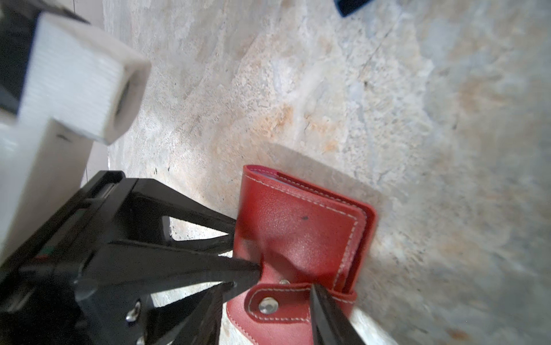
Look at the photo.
The straight-line distance between the spot at (386, 322) and the white ribbed block near (74, 80) is 14.7 cm.
The white ribbed block near (74, 80) sits 5.9 cm from the camera.
The picture puts the spot at (387, 171) at a depth of 8.3 cm.
Measured from the camera, the spot at (386, 322) is 8.8 cm away.
The distance from the spot at (340, 118) to the spot at (380, 168) is 2.9 cm.
The range from the camera to the spot at (340, 118) is 9.5 cm.
